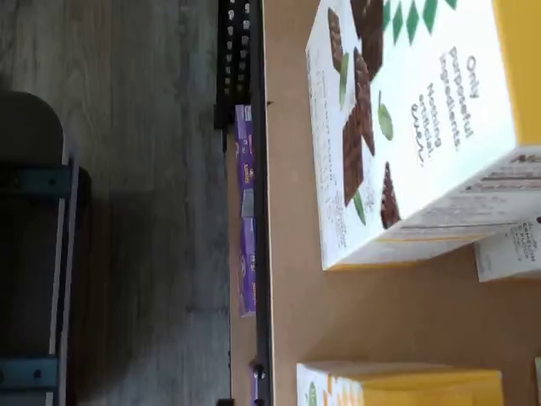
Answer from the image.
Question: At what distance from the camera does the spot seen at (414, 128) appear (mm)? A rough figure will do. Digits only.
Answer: 154

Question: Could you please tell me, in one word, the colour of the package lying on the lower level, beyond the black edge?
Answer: Purple

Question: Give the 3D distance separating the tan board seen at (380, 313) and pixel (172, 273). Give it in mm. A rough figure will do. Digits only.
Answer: 753

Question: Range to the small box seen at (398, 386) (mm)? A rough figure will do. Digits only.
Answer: 152

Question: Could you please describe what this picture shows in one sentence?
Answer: The picture looks down on a tan shelf holding white and yellow food boxes, with a purple package on a level below and a grey wood-look floor to the left.

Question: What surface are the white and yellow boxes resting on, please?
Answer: They are resting on a flat tan shelf board.

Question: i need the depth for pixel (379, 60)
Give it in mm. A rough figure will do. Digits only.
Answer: 181

